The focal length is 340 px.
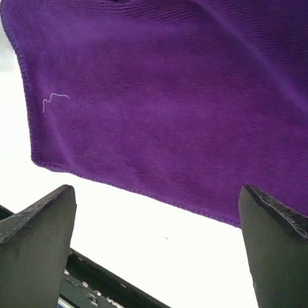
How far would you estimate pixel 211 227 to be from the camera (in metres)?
0.243

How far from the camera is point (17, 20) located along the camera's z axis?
0.263m

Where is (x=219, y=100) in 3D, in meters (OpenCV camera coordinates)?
(0.039, -0.032, 0.203)

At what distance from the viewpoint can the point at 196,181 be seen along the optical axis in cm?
22.7

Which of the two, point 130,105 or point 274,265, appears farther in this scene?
point 130,105

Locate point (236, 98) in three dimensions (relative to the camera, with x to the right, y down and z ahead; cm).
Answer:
(4.8, -3.2, 19.7)

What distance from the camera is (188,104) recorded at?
214mm

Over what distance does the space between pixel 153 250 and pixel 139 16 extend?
0.181 meters

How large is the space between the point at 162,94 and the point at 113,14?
0.196ft

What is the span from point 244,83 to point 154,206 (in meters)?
0.122

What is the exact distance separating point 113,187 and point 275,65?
163 millimetres

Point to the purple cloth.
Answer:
(250, 81)

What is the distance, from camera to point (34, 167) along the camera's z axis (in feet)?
1.124

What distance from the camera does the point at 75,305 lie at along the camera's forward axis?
0.380 metres

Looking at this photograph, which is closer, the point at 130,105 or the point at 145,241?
the point at 130,105

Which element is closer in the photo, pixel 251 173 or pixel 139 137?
pixel 251 173

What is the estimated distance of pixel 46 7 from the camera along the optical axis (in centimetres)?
24.1

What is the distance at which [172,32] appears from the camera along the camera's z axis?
0.205 metres
